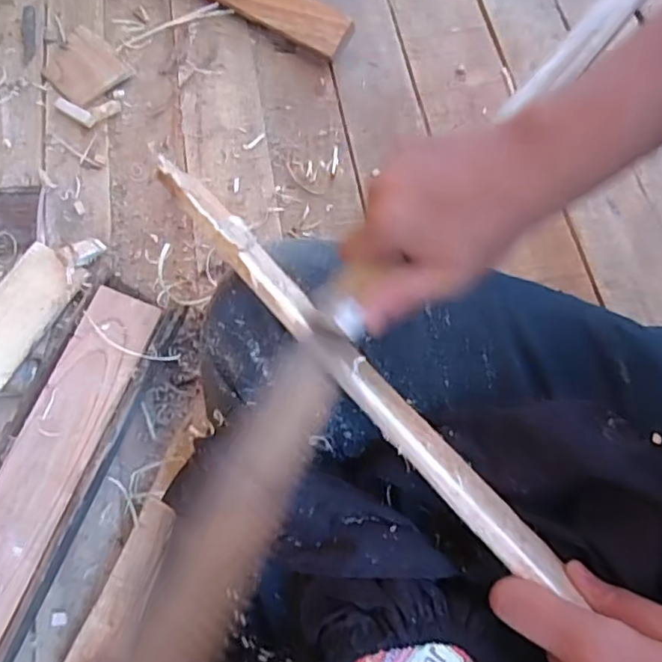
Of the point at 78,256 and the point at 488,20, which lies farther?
the point at 488,20

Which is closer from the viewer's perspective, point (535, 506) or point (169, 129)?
point (535, 506)

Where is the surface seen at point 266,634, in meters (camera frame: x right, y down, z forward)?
(-0.042, 0.189, 0.365)

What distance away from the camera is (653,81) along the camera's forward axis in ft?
0.914

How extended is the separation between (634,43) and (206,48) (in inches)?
20.93

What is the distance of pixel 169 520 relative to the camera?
18.23 inches

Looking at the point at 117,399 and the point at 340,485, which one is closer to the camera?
the point at 340,485

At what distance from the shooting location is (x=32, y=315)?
51.9 cm

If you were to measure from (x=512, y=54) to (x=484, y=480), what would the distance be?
57.2 cm

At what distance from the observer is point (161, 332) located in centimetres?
48.8

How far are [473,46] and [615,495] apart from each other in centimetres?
58.5

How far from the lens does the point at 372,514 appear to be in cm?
31.9

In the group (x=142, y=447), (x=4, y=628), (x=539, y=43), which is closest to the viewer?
(x=4, y=628)

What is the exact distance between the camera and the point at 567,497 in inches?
12.02

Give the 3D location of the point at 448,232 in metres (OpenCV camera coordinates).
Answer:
(0.057, -0.049, 0.290)

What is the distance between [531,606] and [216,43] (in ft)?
2.188

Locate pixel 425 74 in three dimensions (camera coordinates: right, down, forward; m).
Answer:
(0.109, -0.305, 0.682)

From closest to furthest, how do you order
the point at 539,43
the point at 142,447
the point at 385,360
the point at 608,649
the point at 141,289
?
the point at 608,649 < the point at 385,360 < the point at 142,447 < the point at 141,289 < the point at 539,43

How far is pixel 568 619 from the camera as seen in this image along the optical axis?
0.256 m

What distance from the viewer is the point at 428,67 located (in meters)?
0.685

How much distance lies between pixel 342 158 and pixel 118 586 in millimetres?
469

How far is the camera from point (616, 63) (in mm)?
286

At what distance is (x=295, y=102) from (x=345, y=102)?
0.058m
